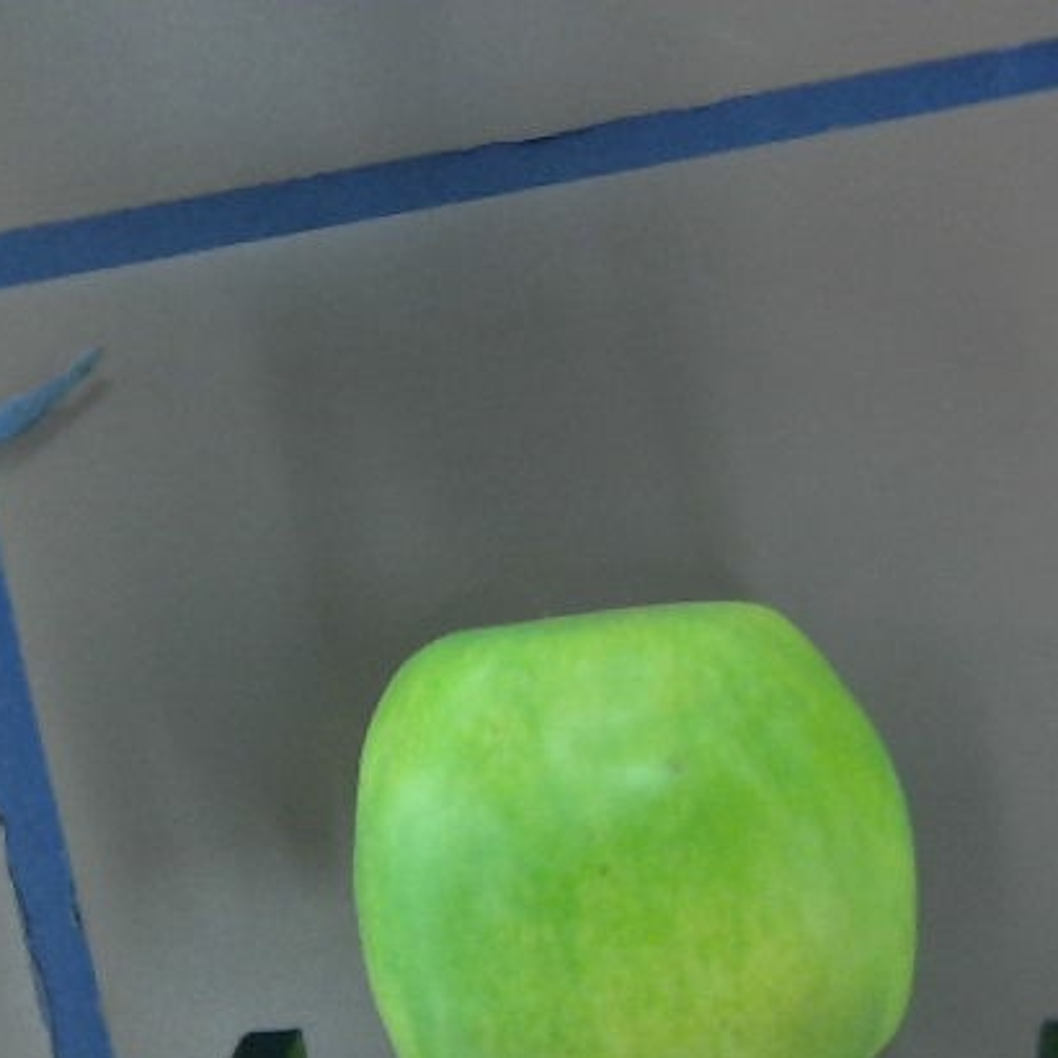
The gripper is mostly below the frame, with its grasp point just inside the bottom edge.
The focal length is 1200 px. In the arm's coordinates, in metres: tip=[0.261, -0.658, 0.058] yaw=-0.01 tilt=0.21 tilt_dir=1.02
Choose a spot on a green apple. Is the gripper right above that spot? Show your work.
Green apple: pixel (638, 876)
Spot straight below the gripper: (662, 1048)
Gap right in the picture ≈ -0.002 m
Gap up in the picture ≈ 0.023 m
Picture right, in the arm's axes = (cos(yaw), sin(yaw)) = (cos(-0.01), sin(-0.01)) = (1.000, -0.010)
Picture up, in the arm's axes = (-sin(yaw), cos(yaw)) = (0.010, 1.000)
Move = gap right * picture right + gap up * picture up = -0.002 * (1.000, -0.010) + 0.023 * (0.010, 1.000) = (-0.002, 0.023) m
Goal = tip + move = (0.261, -0.658) + (-0.002, 0.023) = (0.259, -0.635) m
Distance to move = sqrt((-0.002)^2 + 0.023^2) = 0.023 m
Lined up (within 0.02 m)? 0.023 >= 0.02, so no
